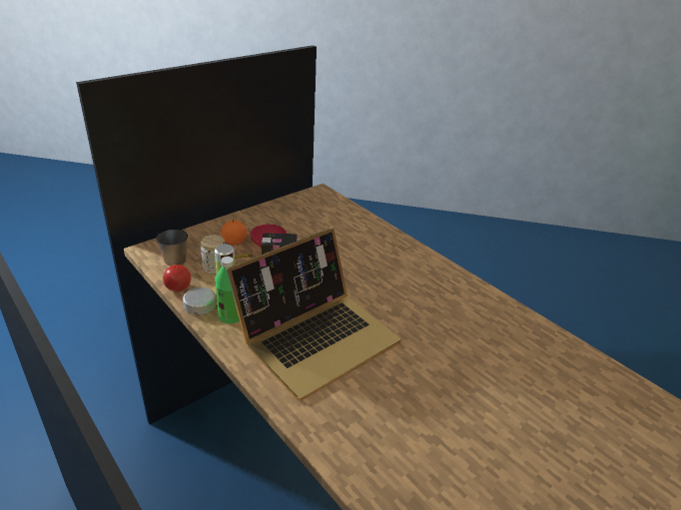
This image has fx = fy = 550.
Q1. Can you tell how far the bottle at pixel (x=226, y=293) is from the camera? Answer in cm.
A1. 138 cm

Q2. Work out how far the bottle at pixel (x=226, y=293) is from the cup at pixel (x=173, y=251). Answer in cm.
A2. 31 cm

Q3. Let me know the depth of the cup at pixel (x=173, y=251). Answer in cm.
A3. 159 cm

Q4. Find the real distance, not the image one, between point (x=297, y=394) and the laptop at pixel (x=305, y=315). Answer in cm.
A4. 27 cm

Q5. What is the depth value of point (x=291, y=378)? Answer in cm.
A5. 128 cm

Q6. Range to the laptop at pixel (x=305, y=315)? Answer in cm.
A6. 146 cm

